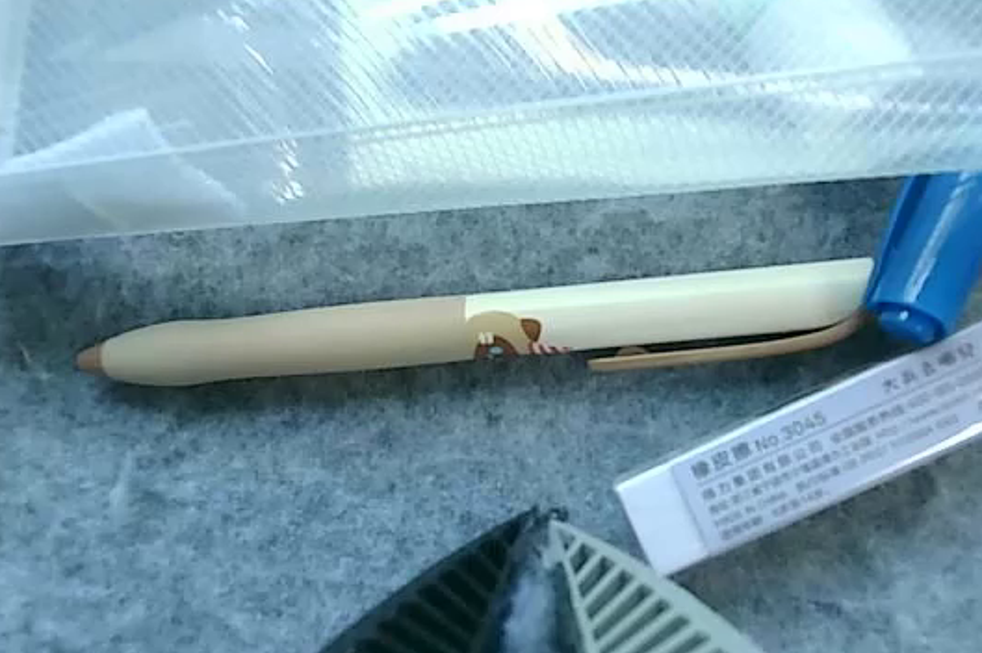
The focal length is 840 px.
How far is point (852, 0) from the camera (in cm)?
13.8
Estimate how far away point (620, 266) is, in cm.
14.2
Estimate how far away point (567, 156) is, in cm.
12.6
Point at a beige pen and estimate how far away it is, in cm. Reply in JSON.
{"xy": [479, 323], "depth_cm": 13.3}
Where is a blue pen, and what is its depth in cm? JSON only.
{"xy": [942, 260], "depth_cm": 12.5}
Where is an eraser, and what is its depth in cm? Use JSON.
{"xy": [830, 444], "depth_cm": 12.3}
